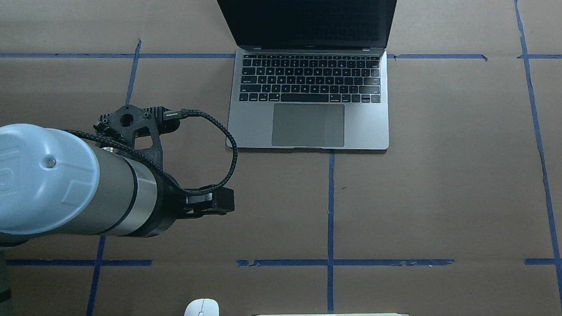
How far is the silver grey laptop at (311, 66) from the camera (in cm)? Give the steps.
Real span ~ 31.2 cm
Endpoints: (234, 66), (388, 66)
Span in pixels = 388 - 234 = 154 px
Focal length ~ 440 px
Depth = focal length * real span / span in pixels = 440 * 31.2 / 154 = 89.1 cm
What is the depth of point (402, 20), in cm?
92.9
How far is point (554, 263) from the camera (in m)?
0.759
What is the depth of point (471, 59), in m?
0.897
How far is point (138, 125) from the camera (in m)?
0.467
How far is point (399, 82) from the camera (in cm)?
87.9
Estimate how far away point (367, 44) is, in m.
0.897
